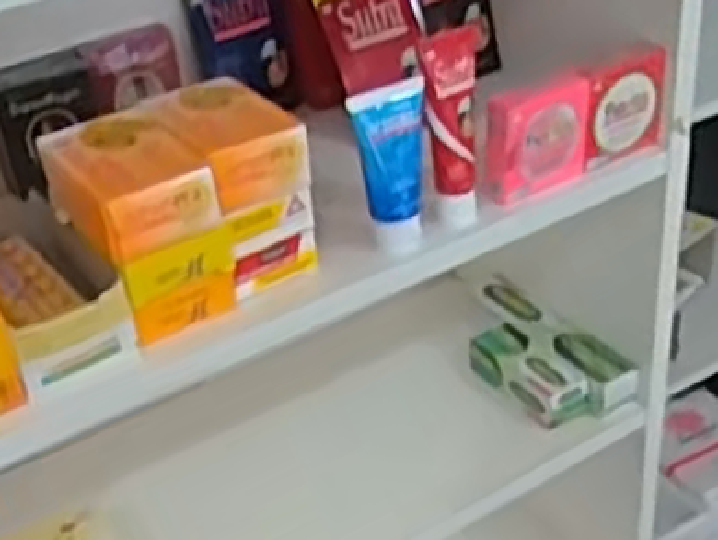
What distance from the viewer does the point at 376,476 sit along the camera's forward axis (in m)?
0.886

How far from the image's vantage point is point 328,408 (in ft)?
2.968

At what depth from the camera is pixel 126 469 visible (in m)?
0.858

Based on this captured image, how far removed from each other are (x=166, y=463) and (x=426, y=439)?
0.658ft

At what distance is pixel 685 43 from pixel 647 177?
94 millimetres

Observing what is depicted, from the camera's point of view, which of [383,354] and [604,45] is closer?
[604,45]

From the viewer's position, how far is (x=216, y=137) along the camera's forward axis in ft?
2.034

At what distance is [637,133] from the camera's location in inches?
29.60

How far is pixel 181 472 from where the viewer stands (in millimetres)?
873

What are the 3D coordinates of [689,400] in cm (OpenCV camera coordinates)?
(35.8, 14.2, 123.4)

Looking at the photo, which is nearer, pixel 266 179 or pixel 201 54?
pixel 266 179

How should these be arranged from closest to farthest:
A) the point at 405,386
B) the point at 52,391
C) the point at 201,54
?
the point at 52,391
the point at 201,54
the point at 405,386

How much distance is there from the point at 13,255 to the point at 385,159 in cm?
21.9

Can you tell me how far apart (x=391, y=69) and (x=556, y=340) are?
249 millimetres

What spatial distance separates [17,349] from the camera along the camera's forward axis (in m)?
0.571

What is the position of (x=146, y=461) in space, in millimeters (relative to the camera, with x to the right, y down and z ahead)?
(-162, 146, 865)

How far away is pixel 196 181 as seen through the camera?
581 millimetres

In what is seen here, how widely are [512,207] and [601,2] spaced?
0.522ft

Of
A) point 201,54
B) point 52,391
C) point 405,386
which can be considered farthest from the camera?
point 405,386

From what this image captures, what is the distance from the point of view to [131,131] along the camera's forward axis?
24.75 inches

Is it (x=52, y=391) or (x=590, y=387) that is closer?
(x=52, y=391)

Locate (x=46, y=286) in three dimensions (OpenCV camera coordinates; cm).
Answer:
(-17.0, 0.9, 62.7)

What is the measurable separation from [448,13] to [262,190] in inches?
11.73
